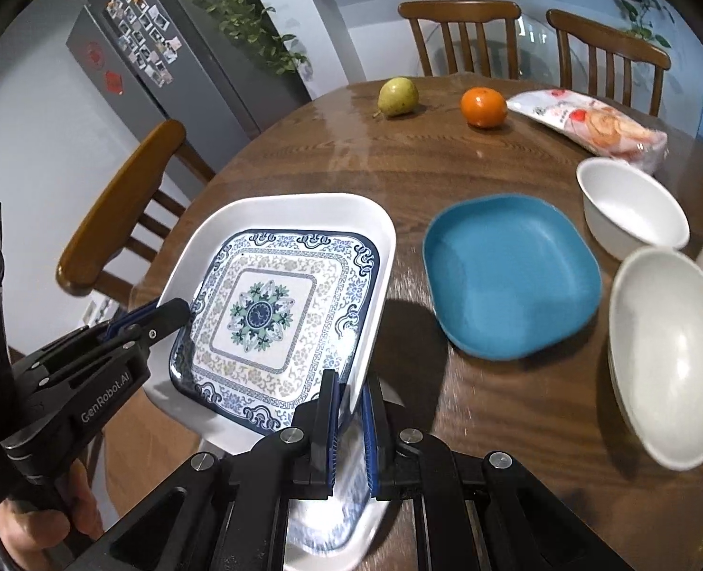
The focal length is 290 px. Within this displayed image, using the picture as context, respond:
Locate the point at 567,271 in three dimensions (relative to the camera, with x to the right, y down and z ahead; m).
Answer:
(0.160, -0.013, 0.174)

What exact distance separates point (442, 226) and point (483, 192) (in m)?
0.079

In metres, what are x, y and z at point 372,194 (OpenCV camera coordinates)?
(0.022, -0.094, 0.294)

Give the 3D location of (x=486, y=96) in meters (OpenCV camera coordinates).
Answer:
(0.161, -0.229, 0.269)

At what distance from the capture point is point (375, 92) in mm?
456

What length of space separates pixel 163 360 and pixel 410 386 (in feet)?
0.552

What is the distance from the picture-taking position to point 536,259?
0.195 metres

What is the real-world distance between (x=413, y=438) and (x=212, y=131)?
4.485ft

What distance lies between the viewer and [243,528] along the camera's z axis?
43 millimetres

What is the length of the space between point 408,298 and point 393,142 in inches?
8.96

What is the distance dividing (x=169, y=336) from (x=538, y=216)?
293mm

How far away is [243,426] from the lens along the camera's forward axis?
0.137 metres

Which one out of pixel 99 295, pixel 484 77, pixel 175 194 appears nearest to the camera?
pixel 484 77

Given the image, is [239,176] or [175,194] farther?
[175,194]

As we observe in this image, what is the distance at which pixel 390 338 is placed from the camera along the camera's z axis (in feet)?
0.675

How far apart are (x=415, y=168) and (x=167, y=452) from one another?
39.0cm

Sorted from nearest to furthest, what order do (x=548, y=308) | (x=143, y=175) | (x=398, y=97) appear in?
(x=548, y=308)
(x=398, y=97)
(x=143, y=175)

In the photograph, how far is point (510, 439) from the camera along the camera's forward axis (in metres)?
0.143

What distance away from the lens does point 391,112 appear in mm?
362

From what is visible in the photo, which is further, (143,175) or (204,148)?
(204,148)

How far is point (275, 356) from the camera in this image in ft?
0.502

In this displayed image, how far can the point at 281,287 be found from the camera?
171 mm

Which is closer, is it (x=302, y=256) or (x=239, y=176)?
(x=302, y=256)
